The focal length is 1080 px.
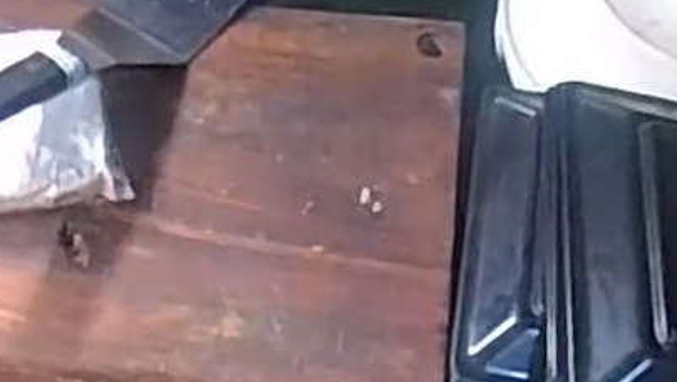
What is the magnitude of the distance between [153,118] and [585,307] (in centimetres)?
26.4

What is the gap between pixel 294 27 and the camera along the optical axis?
2.243ft

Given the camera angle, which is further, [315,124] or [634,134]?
[315,124]

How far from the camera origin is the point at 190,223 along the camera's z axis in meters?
0.587

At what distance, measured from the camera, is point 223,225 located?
590 mm

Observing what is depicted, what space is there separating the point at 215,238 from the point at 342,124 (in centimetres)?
11.3

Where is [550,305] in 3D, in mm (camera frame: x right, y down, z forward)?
(102, 56, 532)

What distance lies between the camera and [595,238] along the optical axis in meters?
0.538

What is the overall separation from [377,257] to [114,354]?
0.152 meters

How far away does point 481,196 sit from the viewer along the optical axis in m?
0.594

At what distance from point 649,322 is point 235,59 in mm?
293

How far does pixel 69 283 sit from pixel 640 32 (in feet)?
1.190

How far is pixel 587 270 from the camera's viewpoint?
0.531m

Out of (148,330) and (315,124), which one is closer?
(148,330)

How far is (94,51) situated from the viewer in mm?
627

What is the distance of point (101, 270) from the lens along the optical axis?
0.565 meters

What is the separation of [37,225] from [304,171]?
0.503 ft

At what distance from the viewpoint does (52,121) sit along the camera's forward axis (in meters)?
0.591

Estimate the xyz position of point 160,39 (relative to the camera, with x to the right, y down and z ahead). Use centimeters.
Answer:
(-10.9, -9.2, 65.6)

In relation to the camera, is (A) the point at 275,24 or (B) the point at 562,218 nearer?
(B) the point at 562,218

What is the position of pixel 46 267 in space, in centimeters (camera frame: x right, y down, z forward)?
(-15.5, 4.0, 56.4)
